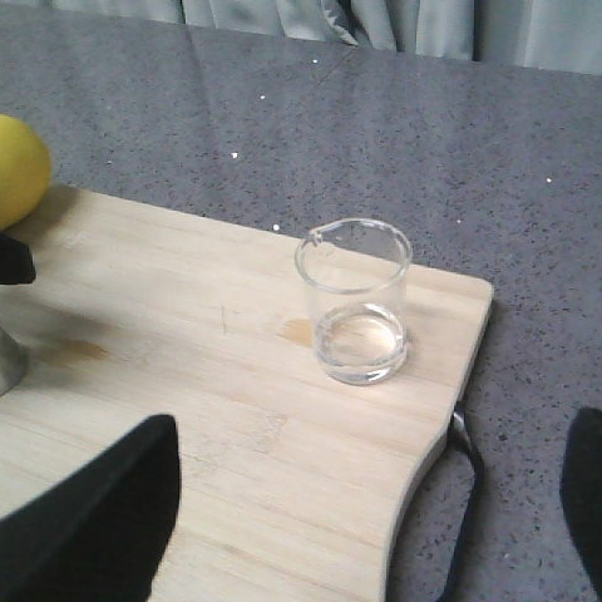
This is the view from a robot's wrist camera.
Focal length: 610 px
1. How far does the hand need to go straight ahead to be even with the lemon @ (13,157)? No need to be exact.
Around 25 cm
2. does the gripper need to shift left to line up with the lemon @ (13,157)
Yes
